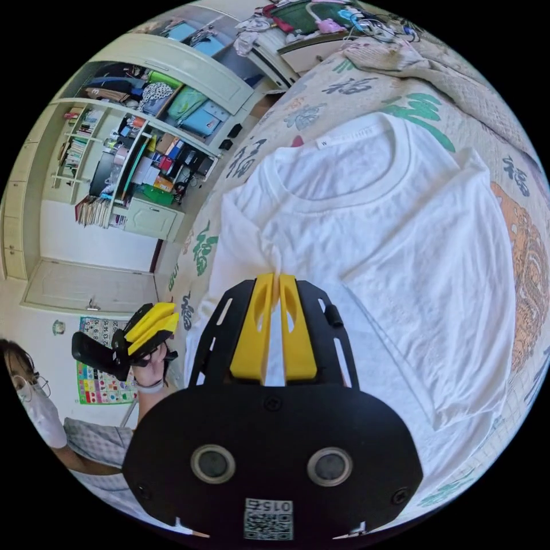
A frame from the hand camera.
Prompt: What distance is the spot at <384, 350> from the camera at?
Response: 123 mm.

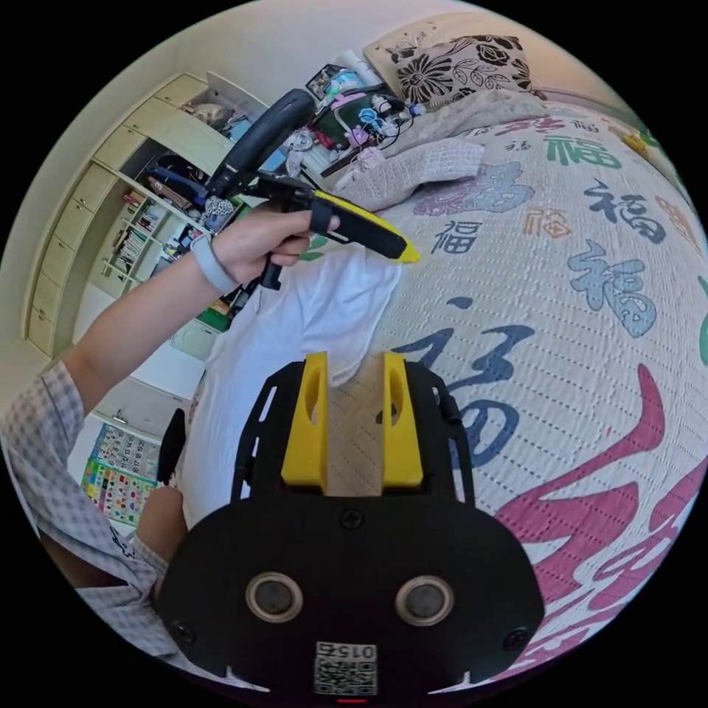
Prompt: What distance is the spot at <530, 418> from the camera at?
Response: 94 mm.

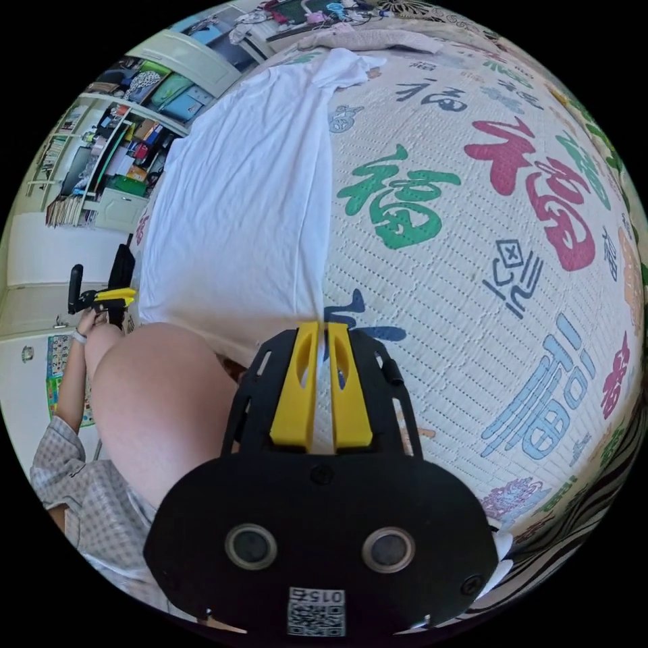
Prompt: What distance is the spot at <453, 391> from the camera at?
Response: 144 mm.

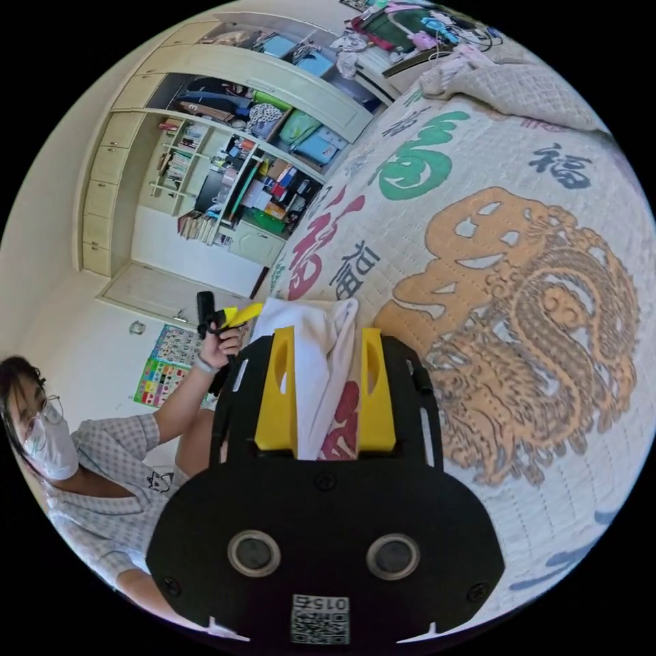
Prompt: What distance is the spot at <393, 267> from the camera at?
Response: 172 mm.

